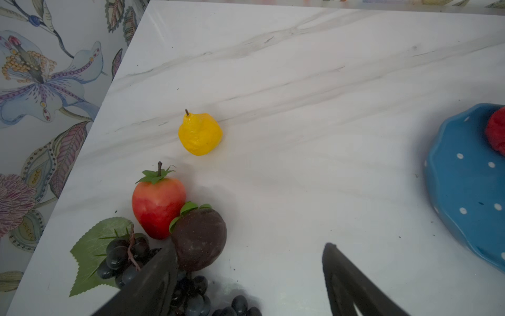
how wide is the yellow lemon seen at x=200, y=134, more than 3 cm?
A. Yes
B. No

A. Yes

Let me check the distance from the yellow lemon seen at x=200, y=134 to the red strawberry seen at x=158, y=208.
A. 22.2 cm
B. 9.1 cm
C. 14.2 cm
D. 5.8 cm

B. 9.1 cm

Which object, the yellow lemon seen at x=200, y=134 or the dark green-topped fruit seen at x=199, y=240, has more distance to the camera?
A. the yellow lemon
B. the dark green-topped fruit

A. the yellow lemon

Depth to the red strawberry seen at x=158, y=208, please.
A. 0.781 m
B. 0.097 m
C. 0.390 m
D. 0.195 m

D. 0.195 m

